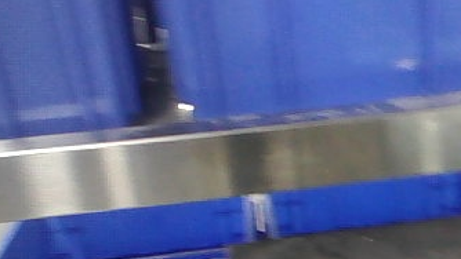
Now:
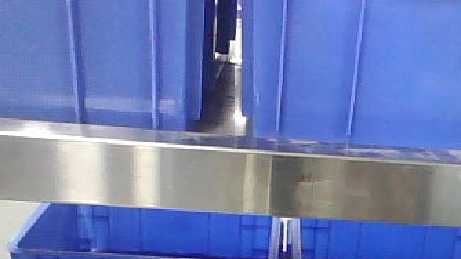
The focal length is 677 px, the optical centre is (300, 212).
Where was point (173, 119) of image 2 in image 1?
[110, 117]
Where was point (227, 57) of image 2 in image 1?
[157, 46]
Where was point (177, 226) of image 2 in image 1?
[151, 224]
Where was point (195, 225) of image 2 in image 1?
[169, 220]
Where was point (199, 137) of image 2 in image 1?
[139, 130]
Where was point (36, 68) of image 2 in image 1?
out of view
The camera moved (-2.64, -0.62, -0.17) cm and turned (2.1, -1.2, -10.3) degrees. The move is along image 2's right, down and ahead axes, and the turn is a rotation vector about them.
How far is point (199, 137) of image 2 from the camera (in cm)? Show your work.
Match in image 1: (139, 130)
Lens distortion: small
With the camera's turn undone = (139, 130) rotated by (-2.1, 1.2, 10.3) degrees = (169, 129)
Shift in x = 169 − 199 = -30 px
Pixels from centre = 169 − 300 = -131 px
Depth = (focal length × move right − pixels from centre × move ahead) / shift = (677 × (-2.64) − (-131) × (-0.17)) / (-30) = (-1787.28 − 22.27) / (-30) = -1809.55 / (-30) = 60.3 cm
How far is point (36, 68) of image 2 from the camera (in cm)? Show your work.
Match in image 1: out of view, so can't triangulate
Estimated depth ≈ 58.2 cm
